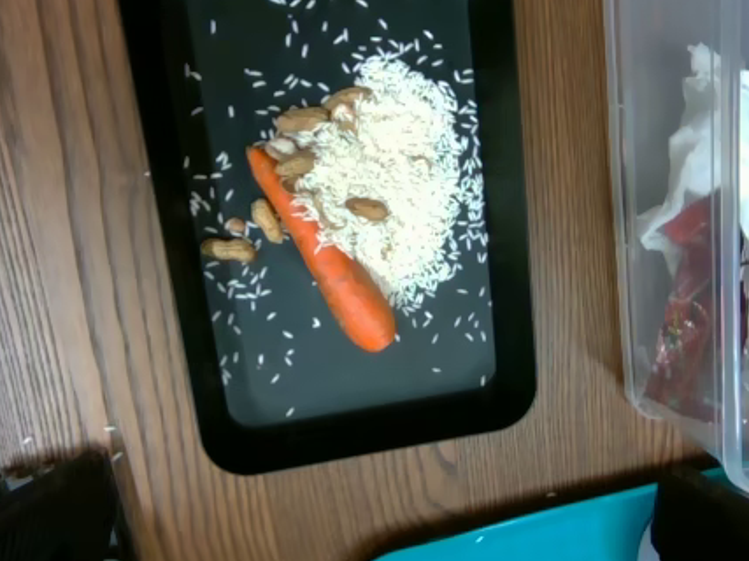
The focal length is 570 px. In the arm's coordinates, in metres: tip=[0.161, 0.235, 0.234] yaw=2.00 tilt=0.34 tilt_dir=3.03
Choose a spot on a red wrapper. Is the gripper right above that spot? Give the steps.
Red wrapper: pixel (684, 321)
Where the gripper would land: (309, 279)
Offset right in the image ≈ 0.209 m
Offset up in the image ≈ -0.022 m
Image right, in the arm's axes = (cos(yaw), sin(yaw)) = (cos(2.00), sin(2.00)) = (-0.416, 0.909)
Image up, in the arm's axes = (-sin(yaw), cos(yaw)) = (-0.909, -0.416)
Move = offset right × image right + offset up × image up = 0.209 × (-0.416, 0.909) + (-0.022) × (-0.909, -0.416) = (-0.067, 0.199) m
Target = tip + move = (0.161, 0.235) + (-0.067, 0.199) = (0.094, 0.434) m
Distance to move = √((-0.067)² + 0.199²) = 0.210 m
Lined up (within 0.02 m)? 0.210 ≥ 0.02, so no
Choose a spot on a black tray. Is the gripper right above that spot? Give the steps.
Black tray: pixel (348, 407)
Where the gripper would land: (309, 279)
Offset right in the image ≈ 0.022 m
Offset up in the image ≈ -0.081 m
Image right, in the arm's axes = (cos(yaw), sin(yaw)) = (cos(2.00), sin(2.00)) = (-0.416, 0.909)
Image up, in the arm's axes = (-sin(yaw), cos(yaw)) = (-0.909, -0.416)
Move = offset right × image right + offset up × image up = 0.022 × (-0.416, 0.909) + (-0.081) × (-0.909, -0.416) = (0.064, 0.054) m
Target = tip + move = (0.161, 0.235) + (0.064, 0.054) = (0.225, 0.289) m
Distance to move = √(0.064² + 0.054²) = 0.084 m
Lined up (within 0.02 m)? 0.084 ≥ 0.02, so no
